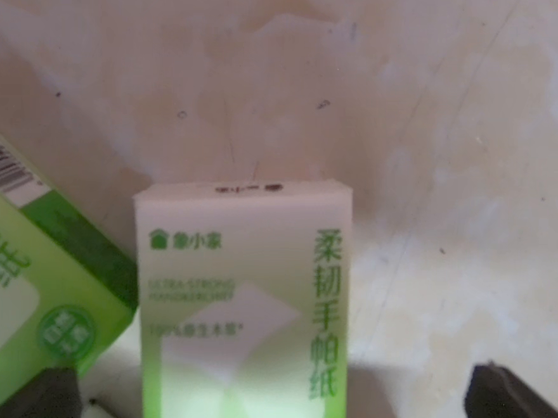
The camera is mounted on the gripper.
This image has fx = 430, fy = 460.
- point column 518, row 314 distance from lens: 14 centimetres
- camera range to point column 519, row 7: 12 centimetres
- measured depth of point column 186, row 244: 10 centimetres
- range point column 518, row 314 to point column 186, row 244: 11 centimetres
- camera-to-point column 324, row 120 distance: 12 centimetres
